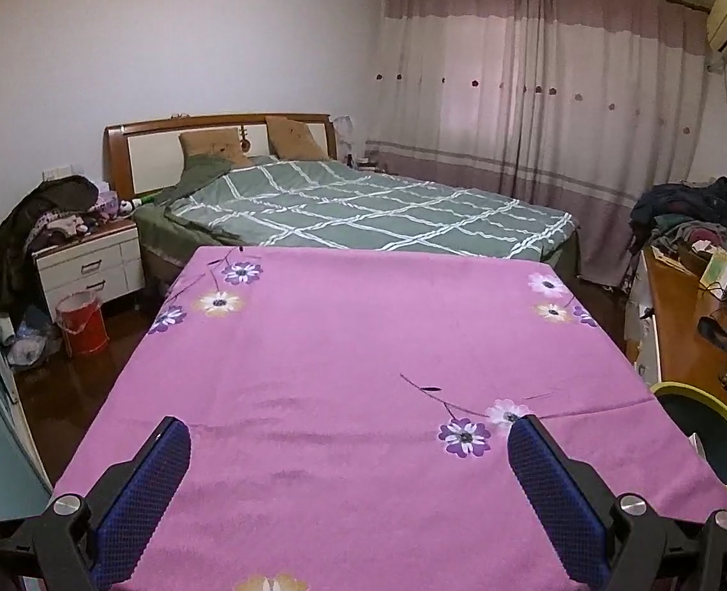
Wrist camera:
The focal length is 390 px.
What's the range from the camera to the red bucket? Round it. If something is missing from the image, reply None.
1.5 m
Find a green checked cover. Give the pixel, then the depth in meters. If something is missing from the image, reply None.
(367, 214), 1.8 m
